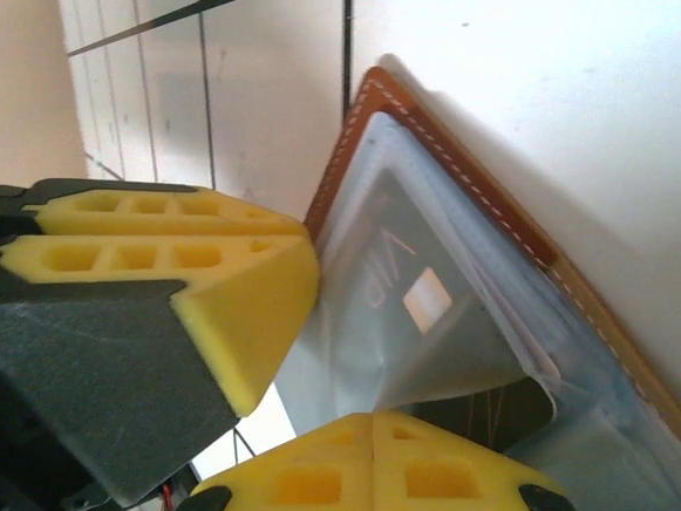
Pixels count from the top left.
> Compute the up-down displacement of the brown cover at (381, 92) from the gripper's pointing axis in the gripper's frame. Measure in centimetres.
up: 6.1 centimeters
> Which way, and how far, should the hand shift sideways to be centered on the brown cover (centimetres)?
right: 0.2 centimeters
> What's the approach distance from the fingertips to the brown cover (centimetres)?
about 4.0 centimeters
